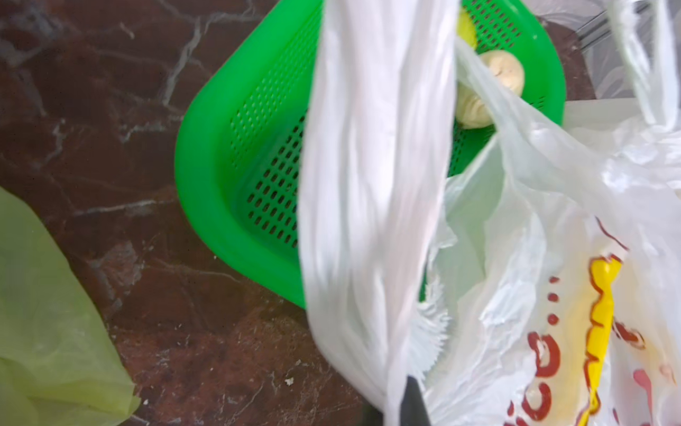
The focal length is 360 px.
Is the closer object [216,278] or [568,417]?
[568,417]

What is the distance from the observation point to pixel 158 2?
0.302 meters

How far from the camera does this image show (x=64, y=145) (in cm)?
25.7

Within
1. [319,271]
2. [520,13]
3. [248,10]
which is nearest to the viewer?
[319,271]

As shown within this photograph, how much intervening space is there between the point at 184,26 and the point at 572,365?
36.9 centimetres

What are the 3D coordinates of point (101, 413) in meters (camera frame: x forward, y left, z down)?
(0.193, 0.111, 0.089)

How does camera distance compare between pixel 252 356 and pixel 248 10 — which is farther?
pixel 248 10

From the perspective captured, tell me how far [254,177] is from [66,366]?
0.156 meters

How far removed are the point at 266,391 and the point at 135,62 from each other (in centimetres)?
24.5

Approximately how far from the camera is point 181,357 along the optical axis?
0.256m

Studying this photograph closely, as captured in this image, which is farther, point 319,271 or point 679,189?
point 679,189

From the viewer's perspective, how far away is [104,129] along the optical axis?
26.8cm

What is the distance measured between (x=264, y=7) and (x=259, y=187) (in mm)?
167

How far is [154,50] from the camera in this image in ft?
0.962

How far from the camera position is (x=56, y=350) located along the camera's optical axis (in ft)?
0.582

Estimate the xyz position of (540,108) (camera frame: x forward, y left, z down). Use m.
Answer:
(0.364, -0.223, -0.109)

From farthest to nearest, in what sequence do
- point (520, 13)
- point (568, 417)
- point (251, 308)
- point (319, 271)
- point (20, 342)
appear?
1. point (520, 13)
2. point (251, 308)
3. point (568, 417)
4. point (20, 342)
5. point (319, 271)

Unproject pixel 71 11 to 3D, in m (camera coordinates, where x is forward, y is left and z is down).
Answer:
(0.276, 0.187, -0.134)

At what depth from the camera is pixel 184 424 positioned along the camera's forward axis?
24.9 centimetres

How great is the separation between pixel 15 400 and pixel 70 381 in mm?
20

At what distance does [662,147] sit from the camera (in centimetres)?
25.7

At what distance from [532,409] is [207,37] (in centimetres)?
35.4

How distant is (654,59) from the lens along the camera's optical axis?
23.7 centimetres
